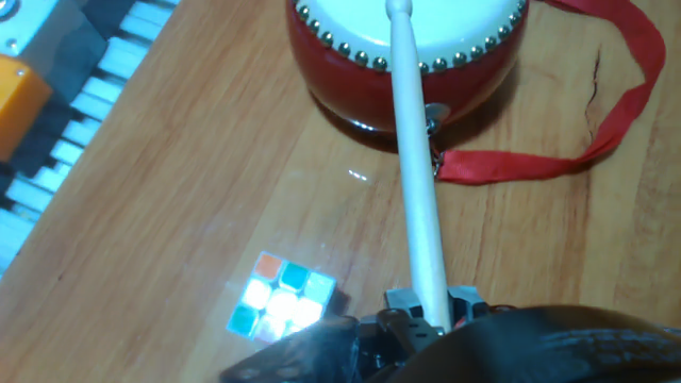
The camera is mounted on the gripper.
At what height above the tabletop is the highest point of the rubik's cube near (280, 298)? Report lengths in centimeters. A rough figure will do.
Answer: 6 cm
